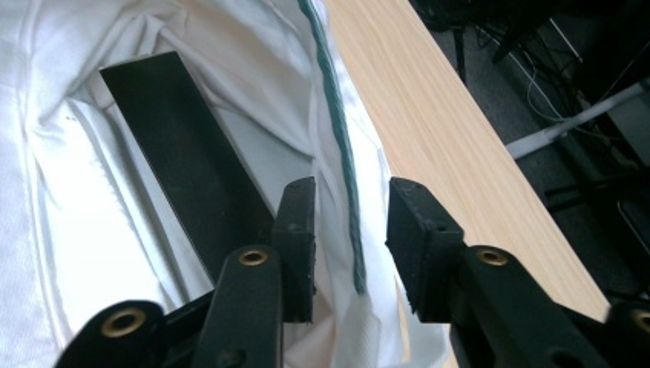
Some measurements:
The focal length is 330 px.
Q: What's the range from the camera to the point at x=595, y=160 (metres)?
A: Its depth is about 1.560 metres.
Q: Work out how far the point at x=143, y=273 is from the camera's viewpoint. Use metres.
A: About 0.202 metres.
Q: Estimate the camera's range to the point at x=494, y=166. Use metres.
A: Looks like 0.377 metres.
